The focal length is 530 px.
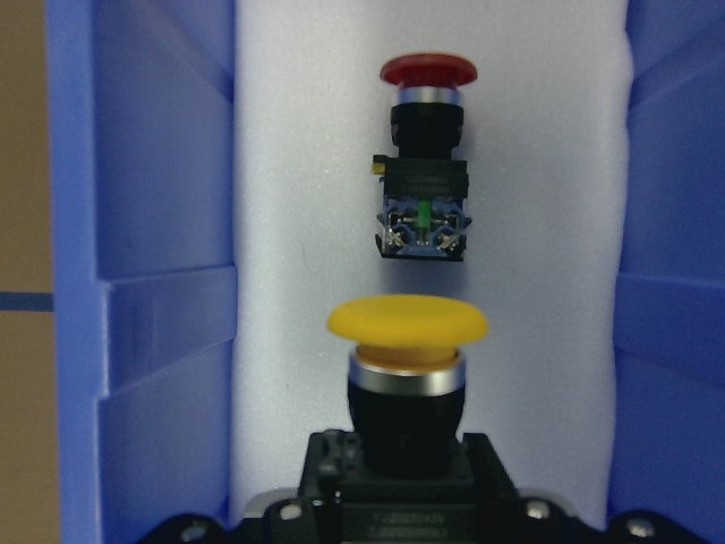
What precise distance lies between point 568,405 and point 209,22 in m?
0.22

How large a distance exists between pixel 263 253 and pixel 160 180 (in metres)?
0.07

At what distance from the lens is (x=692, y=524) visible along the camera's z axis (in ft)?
0.58

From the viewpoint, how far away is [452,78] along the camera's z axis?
204 millimetres

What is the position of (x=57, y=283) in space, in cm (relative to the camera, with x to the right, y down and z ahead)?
(-7.7, 0.2, 13.1)

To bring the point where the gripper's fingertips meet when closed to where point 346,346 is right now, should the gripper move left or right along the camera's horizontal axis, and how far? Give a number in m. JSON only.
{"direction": "left", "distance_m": 0.021}

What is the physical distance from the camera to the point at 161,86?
0.540 ft

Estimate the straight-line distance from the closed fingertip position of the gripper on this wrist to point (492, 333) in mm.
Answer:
93

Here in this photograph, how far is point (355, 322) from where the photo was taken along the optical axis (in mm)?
141

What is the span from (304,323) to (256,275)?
1.19 inches

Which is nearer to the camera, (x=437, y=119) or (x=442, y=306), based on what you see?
(x=442, y=306)

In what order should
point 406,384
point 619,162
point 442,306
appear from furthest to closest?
point 619,162 > point 442,306 > point 406,384

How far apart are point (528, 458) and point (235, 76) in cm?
21.5

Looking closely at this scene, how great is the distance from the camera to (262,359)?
9.40 inches

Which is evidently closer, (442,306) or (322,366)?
(442,306)

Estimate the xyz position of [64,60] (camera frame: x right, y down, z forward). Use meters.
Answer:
(-0.073, -0.052, 0.127)

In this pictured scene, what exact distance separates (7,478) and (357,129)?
0.26 m

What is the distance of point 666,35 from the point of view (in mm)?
199

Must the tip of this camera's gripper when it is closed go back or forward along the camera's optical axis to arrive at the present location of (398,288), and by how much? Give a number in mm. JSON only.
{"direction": "forward", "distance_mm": 75}

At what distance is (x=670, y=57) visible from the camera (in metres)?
0.20

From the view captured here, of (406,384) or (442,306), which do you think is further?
(442,306)

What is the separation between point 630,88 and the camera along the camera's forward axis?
225 millimetres

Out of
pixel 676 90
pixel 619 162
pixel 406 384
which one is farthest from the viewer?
pixel 619 162

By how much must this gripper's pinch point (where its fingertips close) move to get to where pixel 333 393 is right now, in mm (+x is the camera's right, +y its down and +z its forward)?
(-27, -3, 79)

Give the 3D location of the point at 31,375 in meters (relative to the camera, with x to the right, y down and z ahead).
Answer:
(-0.174, 0.053, 0.272)

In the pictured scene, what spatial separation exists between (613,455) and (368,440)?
0.15 metres

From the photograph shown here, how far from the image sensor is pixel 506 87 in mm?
229
